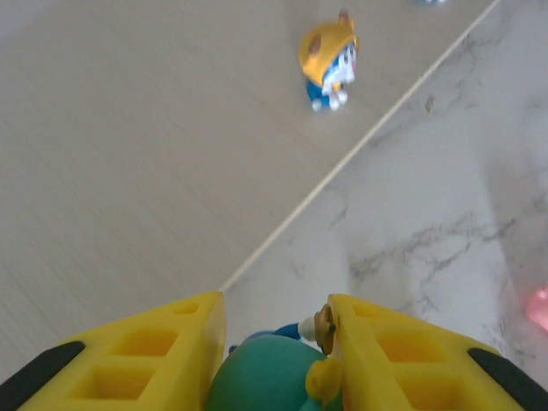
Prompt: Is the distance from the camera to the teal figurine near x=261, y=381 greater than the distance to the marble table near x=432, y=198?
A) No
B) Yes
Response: A

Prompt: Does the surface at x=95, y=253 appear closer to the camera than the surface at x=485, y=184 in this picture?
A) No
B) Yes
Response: B

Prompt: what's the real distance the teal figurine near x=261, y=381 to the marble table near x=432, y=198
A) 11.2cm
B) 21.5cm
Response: B

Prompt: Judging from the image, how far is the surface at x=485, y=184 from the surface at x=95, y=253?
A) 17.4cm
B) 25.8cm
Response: B

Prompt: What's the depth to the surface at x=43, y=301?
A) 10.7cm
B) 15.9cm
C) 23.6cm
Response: B

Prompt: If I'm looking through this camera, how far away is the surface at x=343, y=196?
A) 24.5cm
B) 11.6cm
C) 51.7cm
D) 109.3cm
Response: A

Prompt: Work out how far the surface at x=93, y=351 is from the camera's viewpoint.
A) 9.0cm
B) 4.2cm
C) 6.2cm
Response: C

